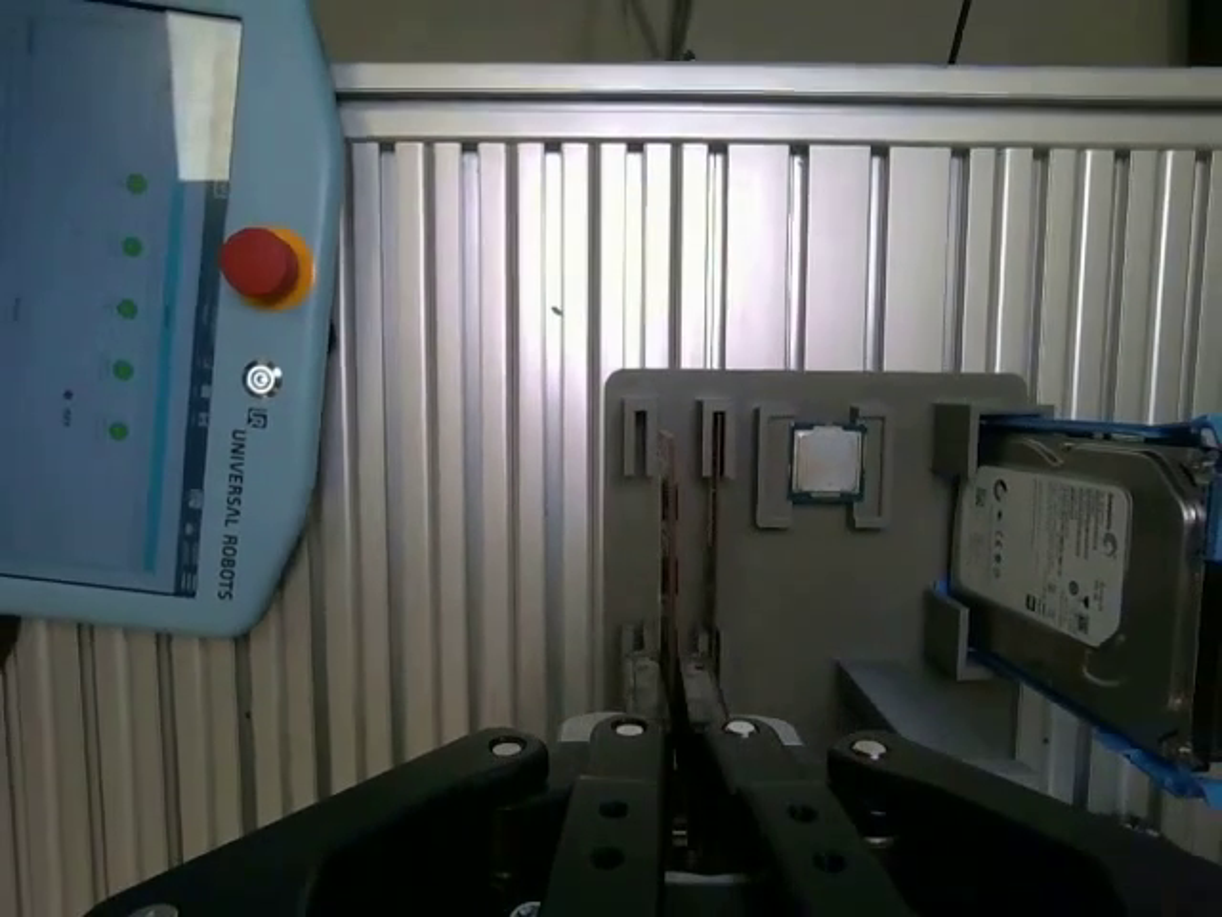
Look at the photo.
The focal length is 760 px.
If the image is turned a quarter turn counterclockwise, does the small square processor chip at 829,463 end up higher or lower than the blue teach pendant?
higher
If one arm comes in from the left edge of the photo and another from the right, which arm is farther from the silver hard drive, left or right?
left
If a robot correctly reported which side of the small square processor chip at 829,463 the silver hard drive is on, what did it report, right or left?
right
